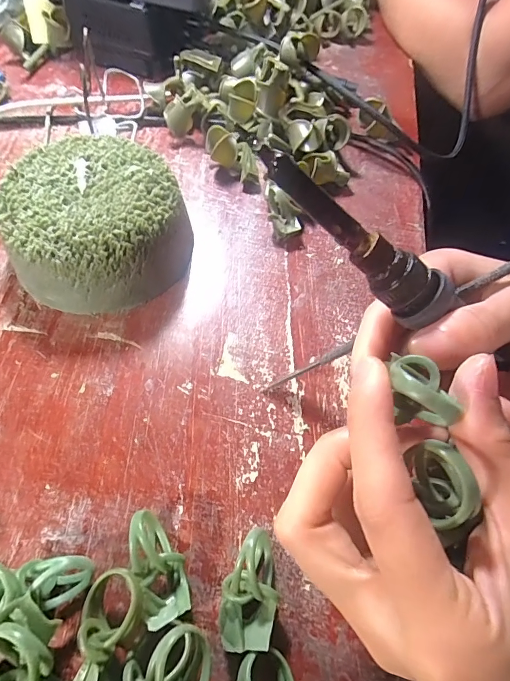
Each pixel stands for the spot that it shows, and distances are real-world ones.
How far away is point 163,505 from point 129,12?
37.0cm

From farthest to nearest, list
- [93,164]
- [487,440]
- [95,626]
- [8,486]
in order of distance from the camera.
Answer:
[93,164] > [8,486] > [95,626] > [487,440]

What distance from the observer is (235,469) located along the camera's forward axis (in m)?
0.191

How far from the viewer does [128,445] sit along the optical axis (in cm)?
19.4

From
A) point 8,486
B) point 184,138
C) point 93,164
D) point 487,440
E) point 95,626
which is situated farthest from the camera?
point 184,138

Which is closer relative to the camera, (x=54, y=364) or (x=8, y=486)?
(x=8, y=486)

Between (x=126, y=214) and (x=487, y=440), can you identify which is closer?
(x=487, y=440)

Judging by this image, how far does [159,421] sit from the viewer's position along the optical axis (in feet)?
0.660

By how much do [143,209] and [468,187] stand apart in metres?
0.522

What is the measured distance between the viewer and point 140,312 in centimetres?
23.3

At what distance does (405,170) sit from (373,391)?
0.858 ft

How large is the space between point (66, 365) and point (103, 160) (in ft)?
0.399

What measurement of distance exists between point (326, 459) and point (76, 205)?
0.620 feet

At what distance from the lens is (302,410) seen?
20.9cm

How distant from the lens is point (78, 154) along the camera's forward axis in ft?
0.750

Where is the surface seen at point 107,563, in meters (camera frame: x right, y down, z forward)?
(-0.067, 0.101, 0.167)

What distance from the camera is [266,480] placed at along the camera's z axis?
18.9 cm

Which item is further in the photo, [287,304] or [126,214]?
[287,304]

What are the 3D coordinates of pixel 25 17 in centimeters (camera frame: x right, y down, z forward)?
(-19.8, -27.6, 34.2)

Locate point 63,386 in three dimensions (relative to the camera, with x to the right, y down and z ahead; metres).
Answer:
(-0.105, 0.026, 0.207)

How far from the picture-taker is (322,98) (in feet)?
1.021

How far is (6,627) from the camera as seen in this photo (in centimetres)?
12.6

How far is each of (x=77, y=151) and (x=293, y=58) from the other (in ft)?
0.595
